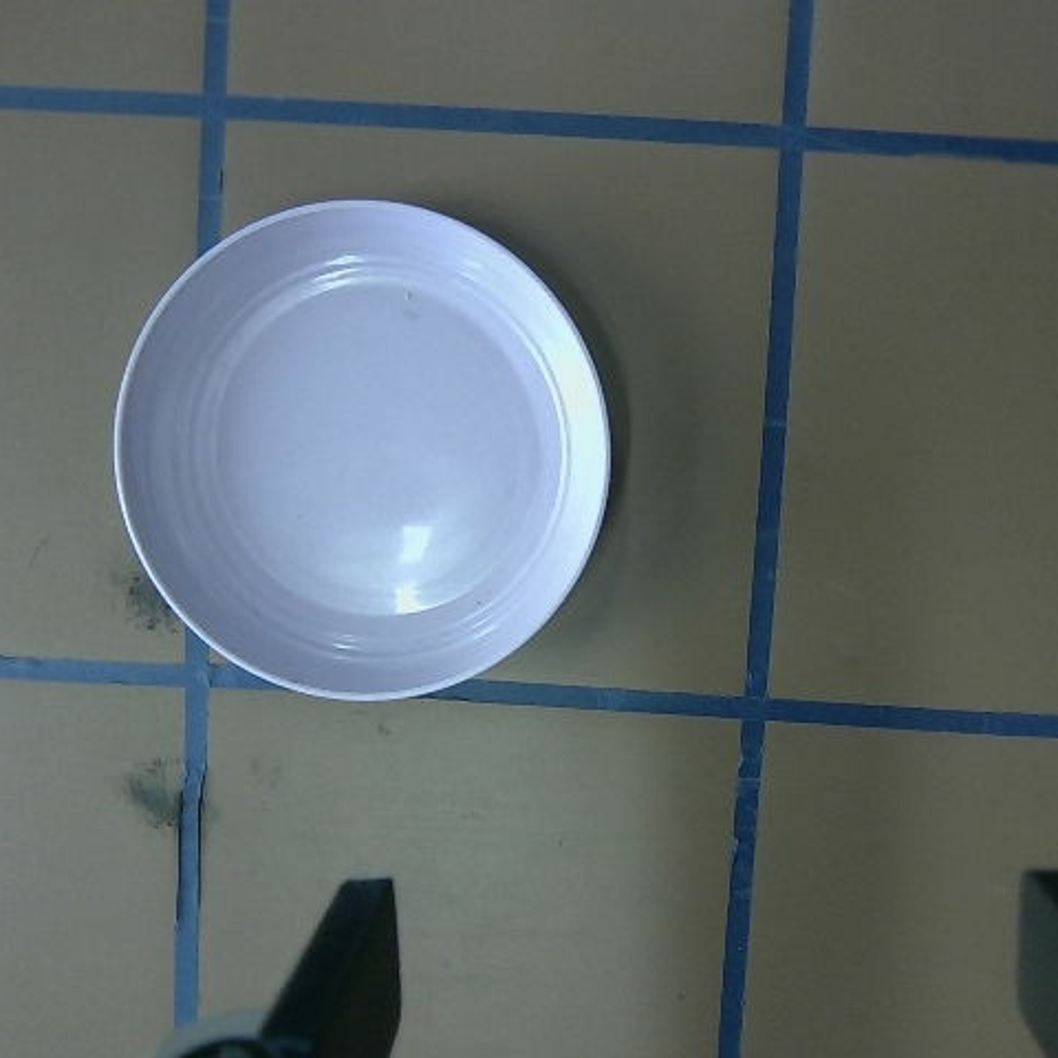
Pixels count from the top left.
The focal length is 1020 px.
From the image, the width of the plate is estimated at 0.20 m.
